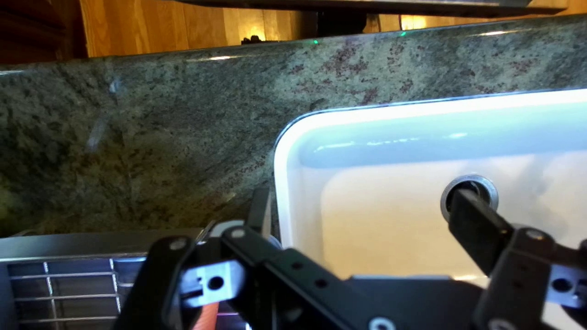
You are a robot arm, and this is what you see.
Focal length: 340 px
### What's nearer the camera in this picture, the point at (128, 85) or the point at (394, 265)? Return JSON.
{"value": "point at (128, 85)"}

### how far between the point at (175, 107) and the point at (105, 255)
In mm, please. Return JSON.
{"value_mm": 192}

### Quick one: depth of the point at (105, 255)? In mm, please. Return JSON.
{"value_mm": 342}

